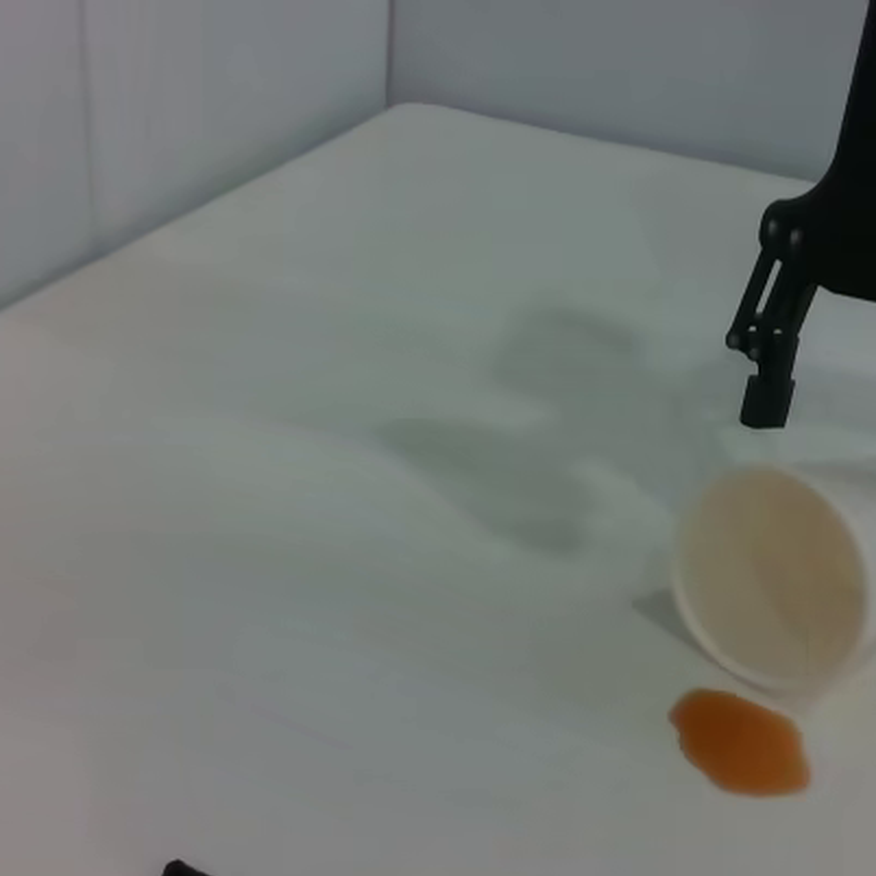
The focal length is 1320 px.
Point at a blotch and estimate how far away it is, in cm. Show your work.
Position in the image: (739, 741)
Opposite edges: (670, 717), (809, 775)
Apparent span = sqrt((809 - 670)**2 + (775 - 717)**2) = 151 px
Actual span ~ 4.3 cm
Distance from the camera = focal length * actual span / apparent span = 1320 * 4.3 / 151 = 37.6 cm
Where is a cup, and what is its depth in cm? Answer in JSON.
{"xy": [787, 576], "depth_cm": 42.3}
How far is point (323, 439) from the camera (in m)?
0.52
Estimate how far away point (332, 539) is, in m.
0.46
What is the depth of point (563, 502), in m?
0.50
